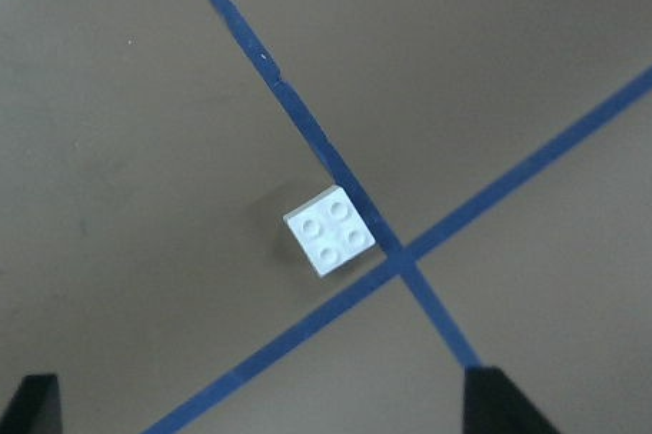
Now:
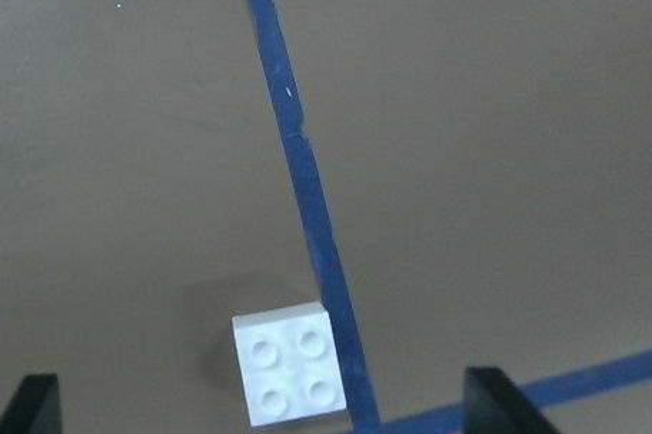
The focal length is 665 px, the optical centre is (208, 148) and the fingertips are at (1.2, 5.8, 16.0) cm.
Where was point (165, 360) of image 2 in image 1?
[249, 260]
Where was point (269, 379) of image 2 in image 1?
[320, 242]
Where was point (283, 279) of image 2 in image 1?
[305, 178]
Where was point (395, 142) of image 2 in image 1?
[345, 62]
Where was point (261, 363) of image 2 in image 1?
[311, 234]
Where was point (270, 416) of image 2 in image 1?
[330, 264]
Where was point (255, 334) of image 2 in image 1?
[301, 218]
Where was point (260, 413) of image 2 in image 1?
[323, 264]
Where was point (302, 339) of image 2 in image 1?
[331, 209]
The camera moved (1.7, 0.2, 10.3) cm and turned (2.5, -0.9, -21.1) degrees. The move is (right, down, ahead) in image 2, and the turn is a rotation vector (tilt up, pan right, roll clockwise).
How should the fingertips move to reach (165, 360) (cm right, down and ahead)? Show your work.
In image 1: (249, 260)
Lens distortion: small
Corrected for the turn = (249, 260) rotated by (-2.5, 0.9, 21.1) degrees = (211, 299)
Parallax in y = 299 - 360 = -61 px
Pixels from centre = 299 - 148 = 151 px
Depth = (focal length × move down - pixels from centre × move ahead) / parallax = (665 × 0.2 - 151 × 10.3) / (-61) = (133 - 1555.3) / (-61) = -1422.3 / (-61) = 23.3 cm
Right of the camera = (x - centre x) × depth / focal length = (165 - 208) × 23.3 / 665 = -1.5 cm
Down from the camera = (y - centre y) × depth / focal length = (360 - 148) × 23.3 / 665 = 7.4 cm
From the fingertips = (right, down, depth) - fingertips = (-1.5, 7.4, 23.3) - (1.2, 5.8, 16.0) = (-2.7, 1.6, 7.3) cm
If I closed now, would that point be between the fingertips? no
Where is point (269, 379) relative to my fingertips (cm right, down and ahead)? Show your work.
In image 1: (320, 242)
Lens distortion: small
Corrected for the turn = (320, 242) rotated by (-2.5, 0.9, 21.1) degrees = (284, 308)
Parallax in y = 308 - 379 = -71 px
Pixels from centre = 308 - 148 = 160 px
Depth = (focal length × move down - pixels from centre × move ahead) / parallax = (665 × 0.2 - 160 × 10.3) / (-71) = (133 - 1648) / (-71) = -1515 / (-71) = 21.3 cm
Right of the camera = (x - centre x) × depth / focal length = (269 - 208) × 21.3 / 665 = 2.0 cm
Down from the camera = (y - centre y) × depth / focal length = (379 - 148) × 21.3 / 665 = 7.4 cm
From the fingertips = (right, down, depth) - fingertips = (2.0, 7.4, 21.3) - (1.2, 5.8, 16.0) = (0.8, 1.6, 5.3) cm
If I closed now, would that point be between the fingertips? no
